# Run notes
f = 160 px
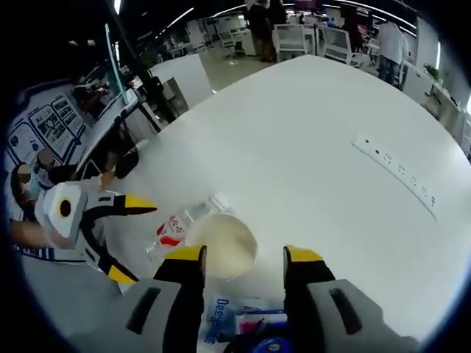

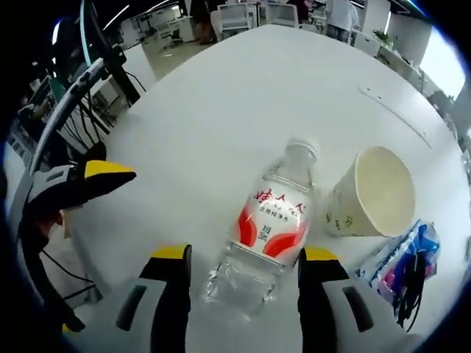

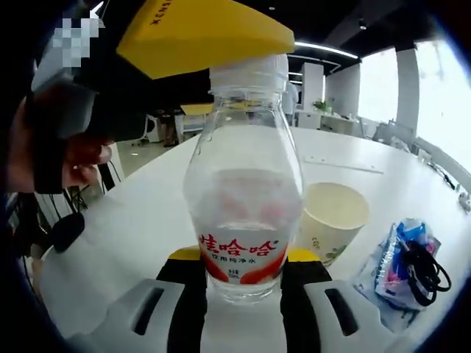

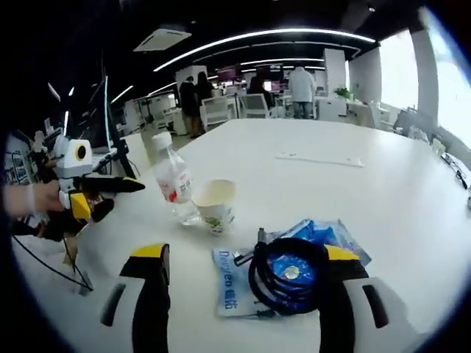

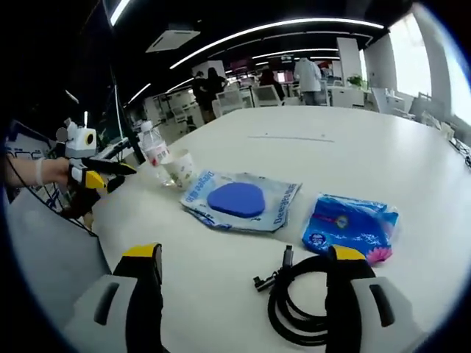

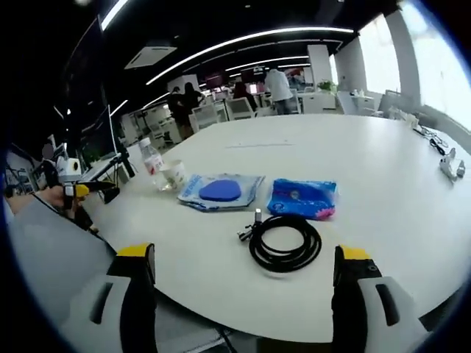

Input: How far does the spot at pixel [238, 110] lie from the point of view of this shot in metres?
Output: 2.684 m
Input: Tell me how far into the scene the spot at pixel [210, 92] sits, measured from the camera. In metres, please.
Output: 3.379 m
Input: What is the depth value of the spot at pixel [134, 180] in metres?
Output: 0.619 m
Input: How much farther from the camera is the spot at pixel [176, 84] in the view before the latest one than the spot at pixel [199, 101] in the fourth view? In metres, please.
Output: 1.693 m
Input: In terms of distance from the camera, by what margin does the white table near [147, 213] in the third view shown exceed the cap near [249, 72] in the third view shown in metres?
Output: 0.171 m
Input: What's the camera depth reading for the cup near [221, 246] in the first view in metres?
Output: 0.138 m
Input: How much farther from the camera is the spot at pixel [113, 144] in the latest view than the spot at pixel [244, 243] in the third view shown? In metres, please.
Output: 0.453 m
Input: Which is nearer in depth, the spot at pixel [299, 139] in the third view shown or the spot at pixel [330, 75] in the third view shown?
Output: the spot at pixel [299, 139] in the third view shown
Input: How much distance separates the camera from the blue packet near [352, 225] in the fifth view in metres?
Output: 0.164 m
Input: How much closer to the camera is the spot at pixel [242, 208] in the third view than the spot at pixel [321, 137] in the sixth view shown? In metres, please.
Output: 0.513 m
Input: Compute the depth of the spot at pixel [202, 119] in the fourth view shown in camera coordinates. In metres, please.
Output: 2.796 m
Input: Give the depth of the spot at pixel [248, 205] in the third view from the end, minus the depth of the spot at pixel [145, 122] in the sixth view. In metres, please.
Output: -4.369 m
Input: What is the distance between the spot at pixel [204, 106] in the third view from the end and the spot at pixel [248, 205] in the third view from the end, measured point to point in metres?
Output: 2.780 m
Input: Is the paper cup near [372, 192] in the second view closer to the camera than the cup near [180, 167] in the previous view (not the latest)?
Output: yes
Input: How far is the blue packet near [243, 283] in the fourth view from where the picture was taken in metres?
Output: 0.171 m
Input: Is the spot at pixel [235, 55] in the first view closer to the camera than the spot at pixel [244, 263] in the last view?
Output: no
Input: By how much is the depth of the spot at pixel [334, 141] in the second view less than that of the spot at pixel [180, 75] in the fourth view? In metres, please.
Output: 4.182 m
